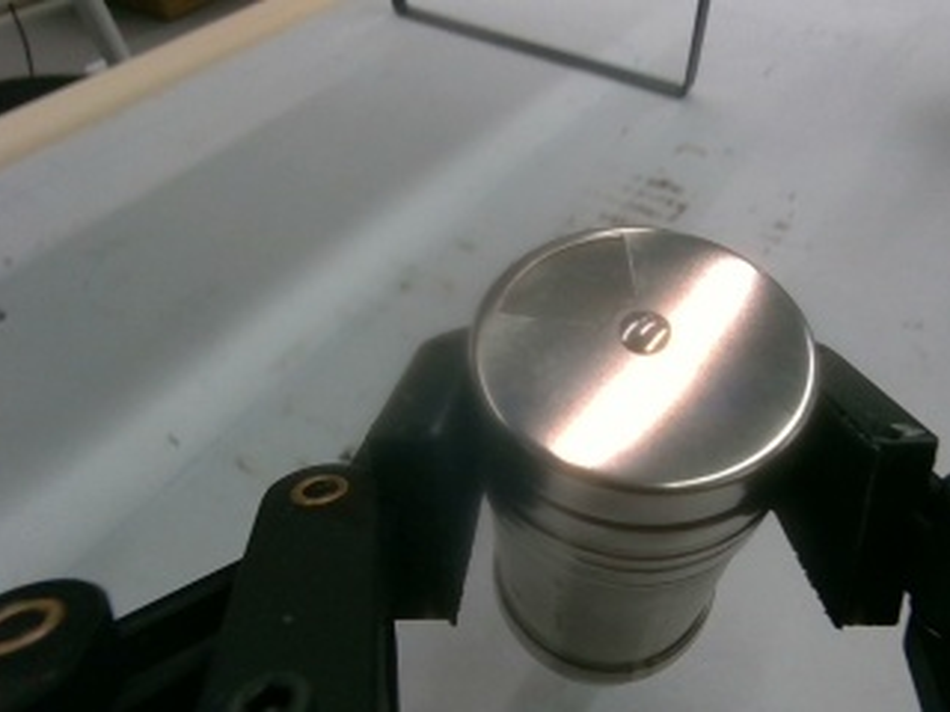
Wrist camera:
Query: What's the grasp width for the shiny steel canister, in inches? Number only.
Result: 1.4
Query: Roughly how long would you say the shiny steel canister is, in inches? Number only.
Result: 2.6
